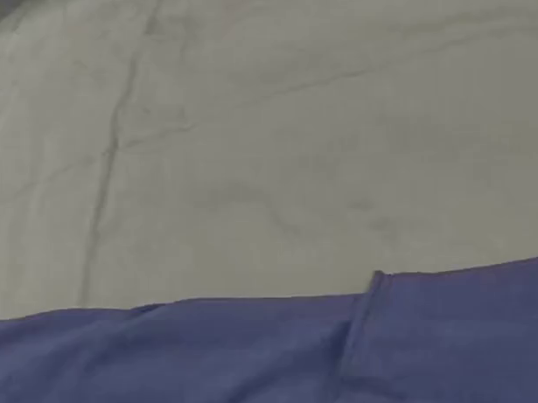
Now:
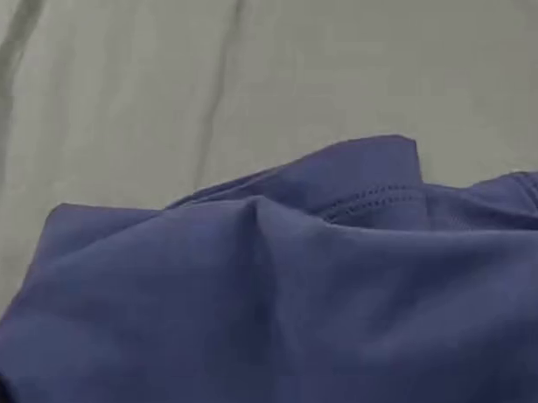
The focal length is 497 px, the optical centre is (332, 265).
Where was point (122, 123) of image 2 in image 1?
[23, 317]
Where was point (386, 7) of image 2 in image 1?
[190, 229]
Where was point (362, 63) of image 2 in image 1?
[172, 279]
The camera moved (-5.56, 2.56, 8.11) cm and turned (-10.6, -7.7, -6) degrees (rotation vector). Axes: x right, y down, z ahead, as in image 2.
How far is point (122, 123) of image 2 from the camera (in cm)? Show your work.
Match in image 1: (23, 317)
Lens distortion: too large to triangulate
Estimated depth ≈ 20.3 cm
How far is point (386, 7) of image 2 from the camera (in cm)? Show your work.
Match in image 1: (190, 229)
Lens distortion: too large to triangulate
Estimated depth ≈ 17.1 cm
